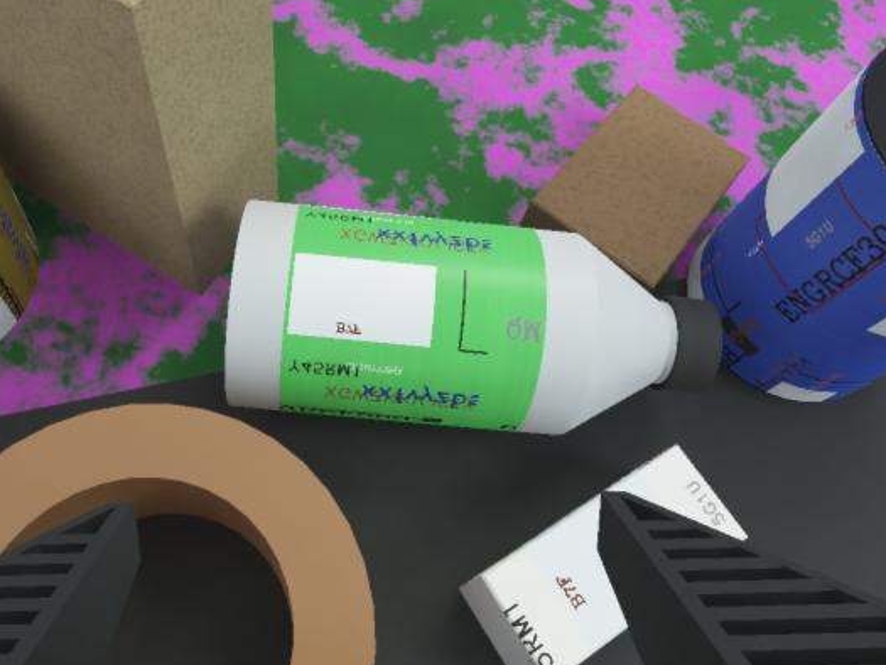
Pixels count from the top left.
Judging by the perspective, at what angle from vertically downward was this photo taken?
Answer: 26°
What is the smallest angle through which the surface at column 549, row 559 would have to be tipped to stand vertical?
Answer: 90°
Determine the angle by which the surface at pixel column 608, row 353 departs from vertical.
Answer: 44°
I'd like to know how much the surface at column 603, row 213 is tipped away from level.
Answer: 0°
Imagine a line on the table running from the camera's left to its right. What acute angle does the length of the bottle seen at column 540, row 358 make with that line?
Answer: 1°
